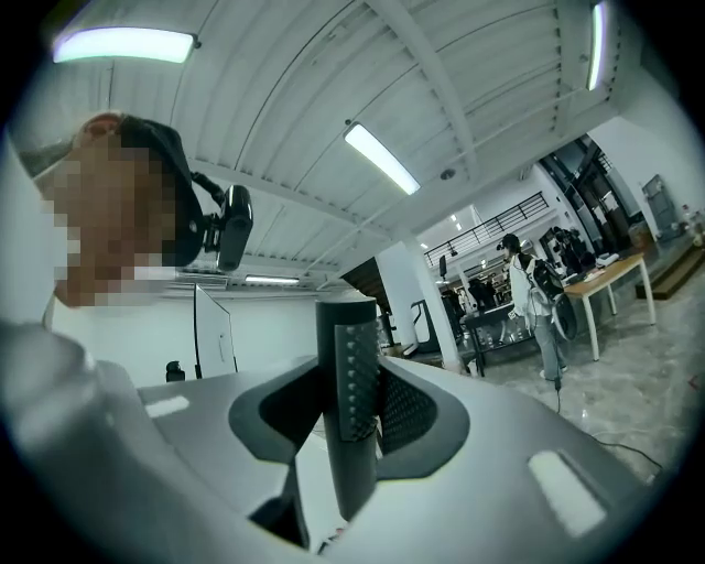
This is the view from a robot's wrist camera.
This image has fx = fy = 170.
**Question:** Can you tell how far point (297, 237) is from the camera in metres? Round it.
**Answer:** The camera is 2.8 metres from point (297, 237).

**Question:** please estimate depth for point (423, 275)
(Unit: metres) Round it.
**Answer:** 2.8 metres or so.

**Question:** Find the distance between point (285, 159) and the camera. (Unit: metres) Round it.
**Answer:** The depth is 1.4 metres.

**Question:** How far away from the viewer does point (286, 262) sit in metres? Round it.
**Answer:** It's 3.4 metres away.

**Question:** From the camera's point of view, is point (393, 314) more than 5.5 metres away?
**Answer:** no

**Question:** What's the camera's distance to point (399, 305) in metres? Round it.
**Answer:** 3.4 metres or so.

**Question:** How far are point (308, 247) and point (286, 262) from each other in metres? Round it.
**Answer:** Close to 0.6 metres.

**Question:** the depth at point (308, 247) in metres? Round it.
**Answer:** Depth: 3.2 metres.

